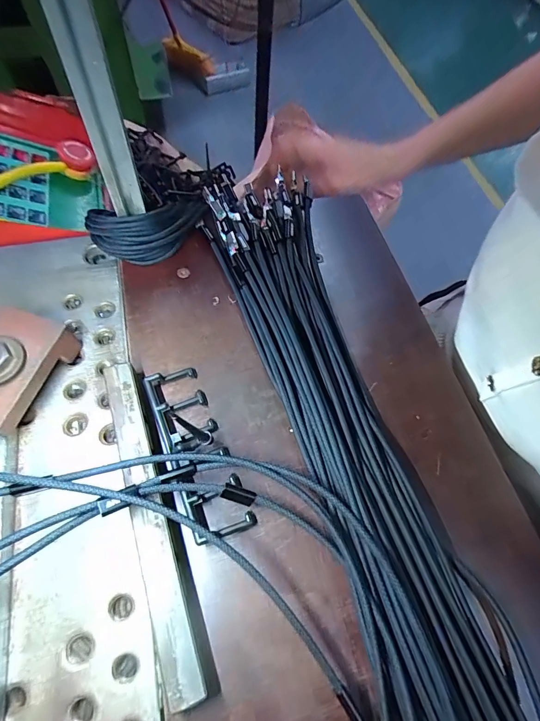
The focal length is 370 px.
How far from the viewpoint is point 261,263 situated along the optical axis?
295 mm

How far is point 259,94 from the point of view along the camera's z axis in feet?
3.60

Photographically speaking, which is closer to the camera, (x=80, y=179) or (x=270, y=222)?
(x=270, y=222)

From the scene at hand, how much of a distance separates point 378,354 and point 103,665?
0.25m

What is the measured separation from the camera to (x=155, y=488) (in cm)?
19.6

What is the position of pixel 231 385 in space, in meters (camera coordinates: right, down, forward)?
(-0.027, 0.017, 0.255)

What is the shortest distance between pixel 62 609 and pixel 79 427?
100 millimetres

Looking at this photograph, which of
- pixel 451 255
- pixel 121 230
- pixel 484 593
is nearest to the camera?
pixel 484 593

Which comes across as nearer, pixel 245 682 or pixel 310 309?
pixel 245 682

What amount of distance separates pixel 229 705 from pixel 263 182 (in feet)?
2.64

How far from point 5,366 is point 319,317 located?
20.4 centimetres

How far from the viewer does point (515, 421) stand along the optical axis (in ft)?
0.84

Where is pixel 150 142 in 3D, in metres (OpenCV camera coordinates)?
(-0.217, -0.397, 0.676)

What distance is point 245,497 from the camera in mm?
208

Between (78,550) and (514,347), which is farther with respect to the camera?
(514,347)

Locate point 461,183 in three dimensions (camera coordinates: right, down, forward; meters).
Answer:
(0.424, -0.393, 0.821)

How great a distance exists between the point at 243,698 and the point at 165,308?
23.8cm

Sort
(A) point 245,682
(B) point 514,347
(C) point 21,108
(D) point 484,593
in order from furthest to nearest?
(C) point 21,108 → (B) point 514,347 → (D) point 484,593 → (A) point 245,682

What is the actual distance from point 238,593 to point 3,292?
0.27 metres

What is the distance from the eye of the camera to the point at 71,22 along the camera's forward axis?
0.17m

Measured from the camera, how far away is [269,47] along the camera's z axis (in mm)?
981

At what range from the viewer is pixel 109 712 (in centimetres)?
17.6

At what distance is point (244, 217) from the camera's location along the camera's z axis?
0.32m
